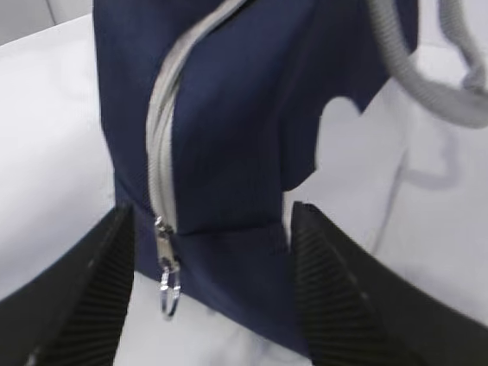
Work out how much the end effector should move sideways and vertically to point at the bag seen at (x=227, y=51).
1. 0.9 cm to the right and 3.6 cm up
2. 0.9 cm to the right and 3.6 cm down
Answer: 1.
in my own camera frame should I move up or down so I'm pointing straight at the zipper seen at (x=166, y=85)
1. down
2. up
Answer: 2.
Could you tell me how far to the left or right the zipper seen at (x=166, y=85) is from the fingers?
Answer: 1.6 cm to the left
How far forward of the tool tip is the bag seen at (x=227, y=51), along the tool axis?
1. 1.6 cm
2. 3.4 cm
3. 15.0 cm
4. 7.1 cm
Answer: 4.
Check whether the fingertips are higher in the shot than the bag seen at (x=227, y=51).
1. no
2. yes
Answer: 1.
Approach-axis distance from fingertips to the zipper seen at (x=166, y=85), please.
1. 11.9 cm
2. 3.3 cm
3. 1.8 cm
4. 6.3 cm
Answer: 4.
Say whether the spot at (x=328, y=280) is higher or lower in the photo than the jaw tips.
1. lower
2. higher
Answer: 1.
